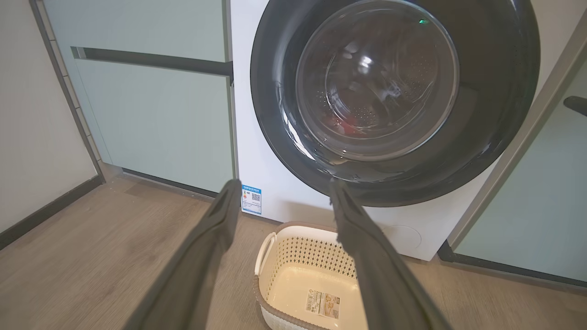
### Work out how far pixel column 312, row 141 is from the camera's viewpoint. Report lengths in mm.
543 mm.

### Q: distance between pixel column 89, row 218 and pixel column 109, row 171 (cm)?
Approximately 23.5 cm.

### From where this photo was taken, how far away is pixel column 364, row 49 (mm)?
Roughly 431 mm.

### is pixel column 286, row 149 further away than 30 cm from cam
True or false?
true

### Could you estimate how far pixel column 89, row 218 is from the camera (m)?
Somewhere near 0.762 m.

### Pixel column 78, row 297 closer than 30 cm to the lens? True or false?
false

